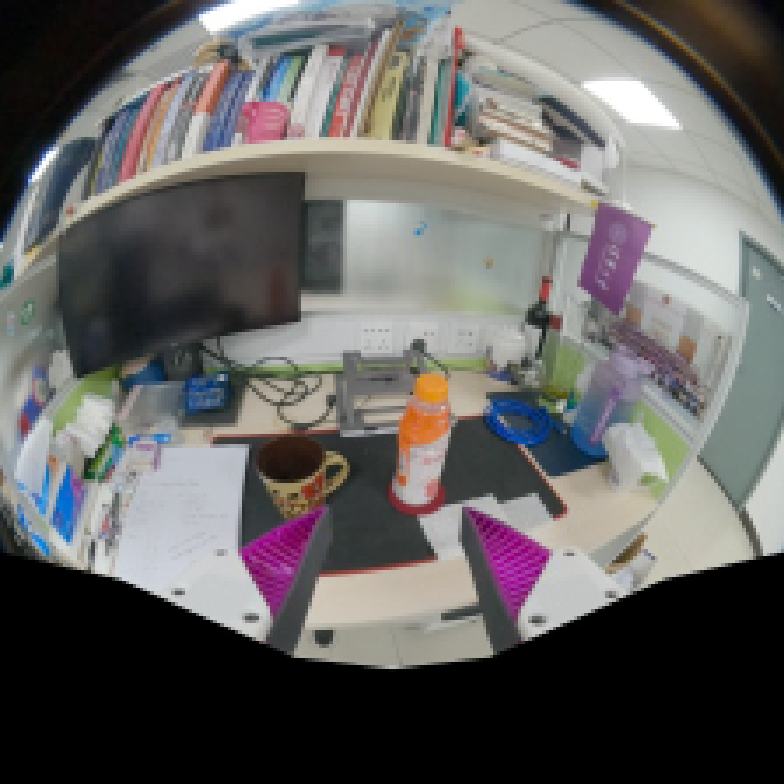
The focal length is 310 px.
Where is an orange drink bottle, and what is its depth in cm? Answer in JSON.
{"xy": [425, 425], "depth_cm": 33.9}
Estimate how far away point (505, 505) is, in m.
0.42
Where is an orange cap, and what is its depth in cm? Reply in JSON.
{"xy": [428, 386], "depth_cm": 33.1}
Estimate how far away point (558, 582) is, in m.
0.07
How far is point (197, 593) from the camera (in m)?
0.06
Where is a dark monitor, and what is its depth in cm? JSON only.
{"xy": [180, 264], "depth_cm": 41.8}
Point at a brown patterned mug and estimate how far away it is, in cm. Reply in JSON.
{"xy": [292, 470], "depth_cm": 40.5}
